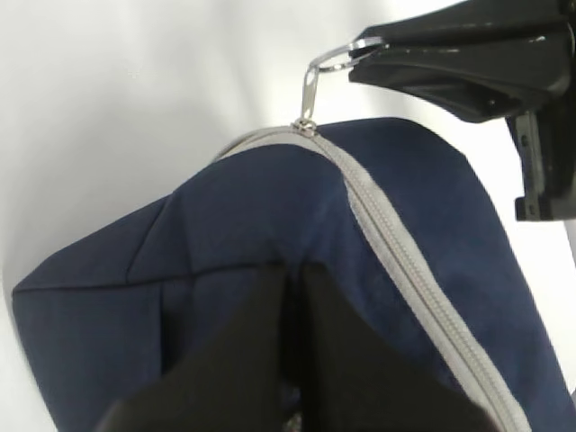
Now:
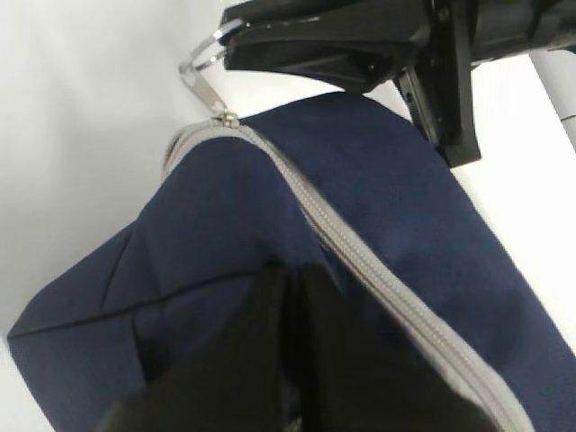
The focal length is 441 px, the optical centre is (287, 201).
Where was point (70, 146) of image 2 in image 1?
[103, 112]
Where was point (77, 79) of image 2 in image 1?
[122, 48]
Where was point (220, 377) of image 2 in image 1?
on the gripper
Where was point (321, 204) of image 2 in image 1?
[385, 217]
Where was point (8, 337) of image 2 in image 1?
[14, 290]
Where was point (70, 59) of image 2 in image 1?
[118, 27]
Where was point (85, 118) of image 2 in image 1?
[122, 87]
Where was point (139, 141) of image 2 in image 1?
[169, 121]
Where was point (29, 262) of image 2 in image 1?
[42, 218]
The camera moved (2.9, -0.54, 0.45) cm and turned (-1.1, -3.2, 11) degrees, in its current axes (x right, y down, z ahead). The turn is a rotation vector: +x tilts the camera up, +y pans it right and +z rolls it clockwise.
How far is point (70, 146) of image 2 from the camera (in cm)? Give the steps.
In image 1: (103, 112)
Lens distortion: small
Corrected for the turn = (103, 112) rotated by (1.1, 3.2, -11) degrees = (117, 139)
Shift in x = 117 - 70 = 47 px
Pixels from centre = 117 - 287 = -170 px
Depth = (focal length · move right - pixels from centre · move ahead) / shift = (441 · 2.9 - (-170) · 0.45) / 47 = (1278.9 - (-76.5)) / 47 = 1355.4 / 47 = 28.8 cm
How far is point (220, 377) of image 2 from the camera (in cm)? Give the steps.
In image 1: it moves with the camera, so can't triangulate
Depth by eye ≈ 6.5 cm
